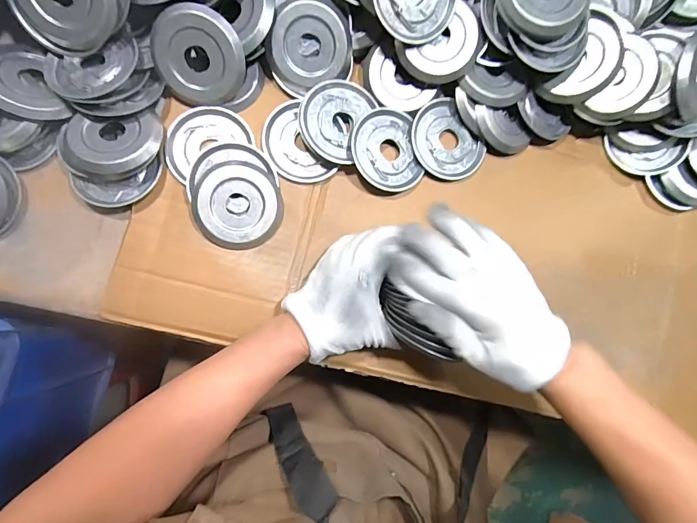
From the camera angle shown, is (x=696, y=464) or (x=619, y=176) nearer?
(x=696, y=464)

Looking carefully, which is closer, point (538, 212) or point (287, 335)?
point (287, 335)

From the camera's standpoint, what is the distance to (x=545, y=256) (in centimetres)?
43.7

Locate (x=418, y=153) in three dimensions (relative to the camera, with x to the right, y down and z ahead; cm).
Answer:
(7.5, -11.5, 41.2)

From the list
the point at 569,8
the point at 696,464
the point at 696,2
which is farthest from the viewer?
the point at 696,2

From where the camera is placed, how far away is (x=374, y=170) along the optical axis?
39.5cm

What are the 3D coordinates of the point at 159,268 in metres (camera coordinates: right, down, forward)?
(-0.186, 0.007, 0.381)

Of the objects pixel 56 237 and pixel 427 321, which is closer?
pixel 427 321

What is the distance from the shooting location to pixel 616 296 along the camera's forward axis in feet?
1.453

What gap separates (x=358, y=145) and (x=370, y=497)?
0.341 metres

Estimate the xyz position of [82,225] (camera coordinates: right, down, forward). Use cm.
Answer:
(-26.0, -3.5, 37.8)

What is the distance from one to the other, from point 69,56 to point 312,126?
239 millimetres

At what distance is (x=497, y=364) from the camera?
300 mm

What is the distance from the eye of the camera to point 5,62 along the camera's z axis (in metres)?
0.357

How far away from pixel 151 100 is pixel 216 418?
30.2cm

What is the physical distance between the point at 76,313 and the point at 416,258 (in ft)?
1.079

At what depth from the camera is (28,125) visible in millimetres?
366

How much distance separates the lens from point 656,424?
0.912 ft

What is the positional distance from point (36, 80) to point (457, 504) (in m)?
0.638

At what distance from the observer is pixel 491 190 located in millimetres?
429

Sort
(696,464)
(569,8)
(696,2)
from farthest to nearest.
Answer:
(696,2) → (569,8) → (696,464)

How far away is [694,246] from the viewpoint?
1.518 feet

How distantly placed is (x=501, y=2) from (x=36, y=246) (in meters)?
0.512
